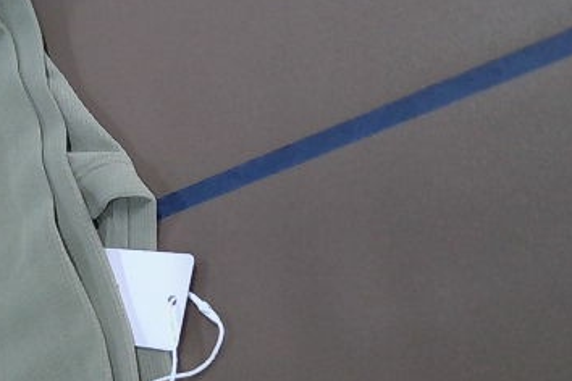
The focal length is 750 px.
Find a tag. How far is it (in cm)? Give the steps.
Pixel: (151, 275)
Opposite edges: (142, 345), (150, 250)
Span in the image = √((150 - 142)² + (345 - 250)²) = 95 px
True span ≈ 4.0 cm
Depth = focal length · true span / span in the image = 750 · 4.0 / 95 = 31.6 cm
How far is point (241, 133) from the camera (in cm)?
31.1
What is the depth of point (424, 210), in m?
0.267
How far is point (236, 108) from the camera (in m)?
0.316
